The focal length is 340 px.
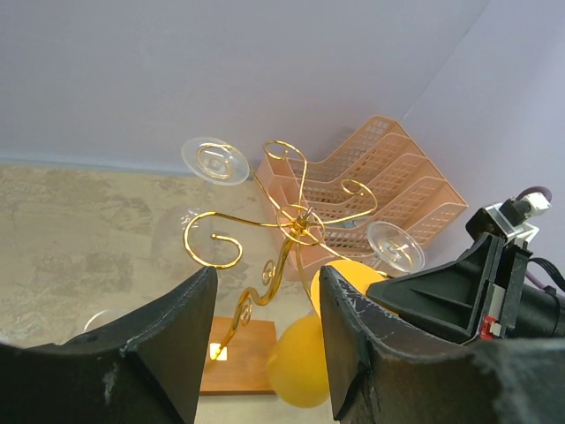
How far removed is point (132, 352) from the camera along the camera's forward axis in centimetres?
6.3

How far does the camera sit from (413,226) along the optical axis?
724 mm

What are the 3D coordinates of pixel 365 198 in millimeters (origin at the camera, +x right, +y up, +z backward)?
(200, 42, -870)

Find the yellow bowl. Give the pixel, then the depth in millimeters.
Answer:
(305,362), 289 millimeters

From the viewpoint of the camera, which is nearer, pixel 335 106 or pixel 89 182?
pixel 89 182

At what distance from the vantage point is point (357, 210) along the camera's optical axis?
0.90 m

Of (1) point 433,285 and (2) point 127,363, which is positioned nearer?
(2) point 127,363

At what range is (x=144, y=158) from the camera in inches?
30.76

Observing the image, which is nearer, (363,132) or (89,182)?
(89,182)

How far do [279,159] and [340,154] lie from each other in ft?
0.58

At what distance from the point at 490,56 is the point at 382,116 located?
0.930 feet

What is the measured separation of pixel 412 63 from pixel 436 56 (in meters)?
0.07

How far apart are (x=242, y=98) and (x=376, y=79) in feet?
1.18

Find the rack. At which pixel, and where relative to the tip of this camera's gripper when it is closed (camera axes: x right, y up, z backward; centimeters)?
[296,222], offset (1.8, 1.7, -21.2)

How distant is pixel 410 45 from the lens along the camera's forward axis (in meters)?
0.83

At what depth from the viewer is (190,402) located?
104mm

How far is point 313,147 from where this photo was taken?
0.97 metres

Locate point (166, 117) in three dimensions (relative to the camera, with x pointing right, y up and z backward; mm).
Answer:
(-257, 207, -728)

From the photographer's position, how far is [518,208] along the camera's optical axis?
28.2 centimetres
